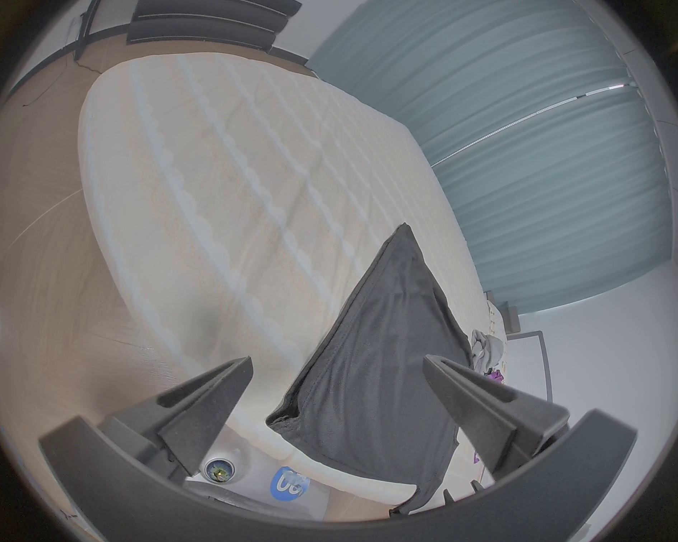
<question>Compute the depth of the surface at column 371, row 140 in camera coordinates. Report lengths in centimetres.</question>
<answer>46.1 centimetres</answer>
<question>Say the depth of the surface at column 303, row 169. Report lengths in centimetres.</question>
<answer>24.0 centimetres</answer>
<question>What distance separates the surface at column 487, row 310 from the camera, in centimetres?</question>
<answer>122.1 centimetres</answer>
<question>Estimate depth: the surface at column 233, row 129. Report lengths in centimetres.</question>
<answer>17.5 centimetres</answer>
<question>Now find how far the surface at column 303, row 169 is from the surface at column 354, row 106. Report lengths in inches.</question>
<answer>18.9 inches</answer>
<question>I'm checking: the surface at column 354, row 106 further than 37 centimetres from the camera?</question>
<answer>yes</answer>
